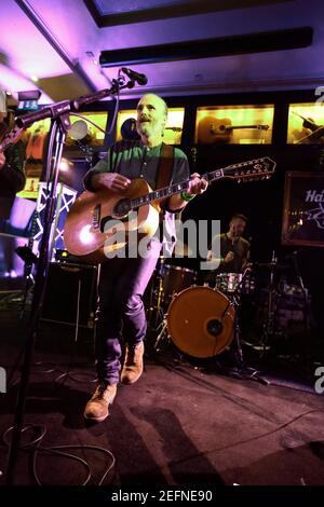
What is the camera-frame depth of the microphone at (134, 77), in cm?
196.7
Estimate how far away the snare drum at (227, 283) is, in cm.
390.4
